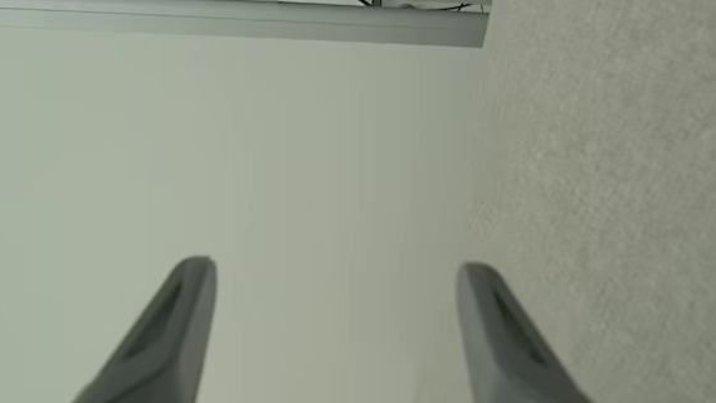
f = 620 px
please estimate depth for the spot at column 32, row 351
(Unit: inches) Its depth is about 34.4 in.
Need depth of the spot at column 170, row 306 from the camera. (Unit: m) Looks like 0.092 m.
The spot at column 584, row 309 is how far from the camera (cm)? It's 22.0 cm away.
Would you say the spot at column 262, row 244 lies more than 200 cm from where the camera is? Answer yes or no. No
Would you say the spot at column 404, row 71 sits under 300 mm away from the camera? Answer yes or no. No
